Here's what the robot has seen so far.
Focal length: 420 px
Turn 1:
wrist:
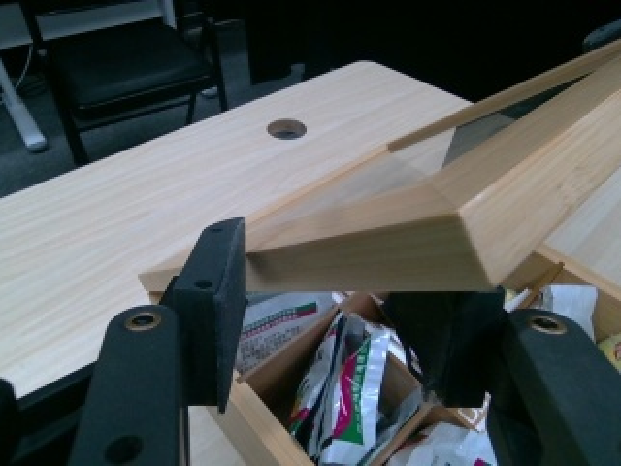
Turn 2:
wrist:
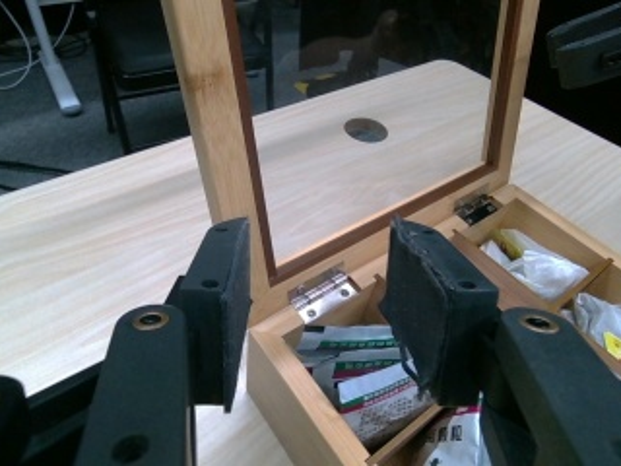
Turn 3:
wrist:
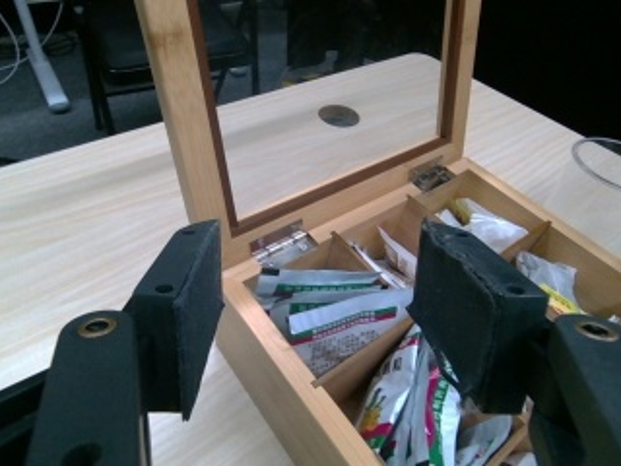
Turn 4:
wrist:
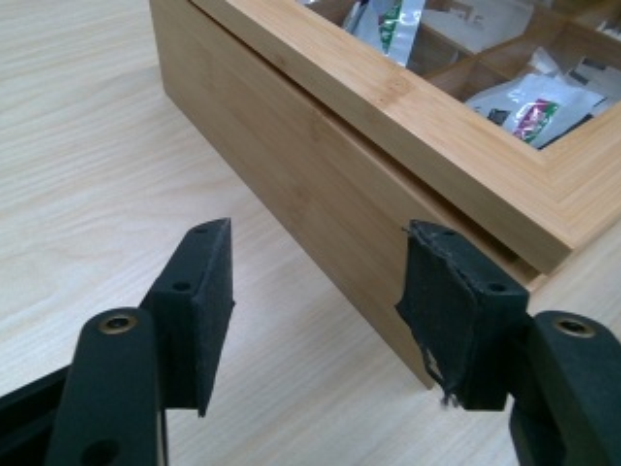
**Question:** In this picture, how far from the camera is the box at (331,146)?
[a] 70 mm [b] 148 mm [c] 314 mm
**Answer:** b

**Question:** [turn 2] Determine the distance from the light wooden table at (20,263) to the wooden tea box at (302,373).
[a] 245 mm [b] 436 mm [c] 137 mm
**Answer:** a

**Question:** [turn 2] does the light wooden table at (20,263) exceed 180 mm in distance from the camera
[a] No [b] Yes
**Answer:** b

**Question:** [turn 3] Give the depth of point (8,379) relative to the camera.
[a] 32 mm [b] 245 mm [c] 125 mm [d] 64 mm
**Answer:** b

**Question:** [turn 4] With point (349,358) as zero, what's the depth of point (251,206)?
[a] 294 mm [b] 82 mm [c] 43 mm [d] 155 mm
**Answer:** c

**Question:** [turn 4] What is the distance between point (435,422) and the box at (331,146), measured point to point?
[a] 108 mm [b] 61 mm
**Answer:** a

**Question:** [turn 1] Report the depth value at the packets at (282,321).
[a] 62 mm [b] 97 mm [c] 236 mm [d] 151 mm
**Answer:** c

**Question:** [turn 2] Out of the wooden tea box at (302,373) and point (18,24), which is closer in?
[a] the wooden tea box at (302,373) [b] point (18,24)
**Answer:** a

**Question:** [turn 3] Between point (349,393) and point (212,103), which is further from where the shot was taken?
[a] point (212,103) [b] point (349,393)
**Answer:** b

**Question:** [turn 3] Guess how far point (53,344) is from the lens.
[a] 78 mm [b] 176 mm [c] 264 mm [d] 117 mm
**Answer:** c

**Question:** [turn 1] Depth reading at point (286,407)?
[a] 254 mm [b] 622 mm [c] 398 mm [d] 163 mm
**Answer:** a

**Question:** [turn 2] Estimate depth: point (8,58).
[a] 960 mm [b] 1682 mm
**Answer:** b

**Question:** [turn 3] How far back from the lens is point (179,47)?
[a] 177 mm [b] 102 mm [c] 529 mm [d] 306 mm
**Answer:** a

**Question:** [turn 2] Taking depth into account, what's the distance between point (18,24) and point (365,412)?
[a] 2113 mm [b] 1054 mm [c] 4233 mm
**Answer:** a

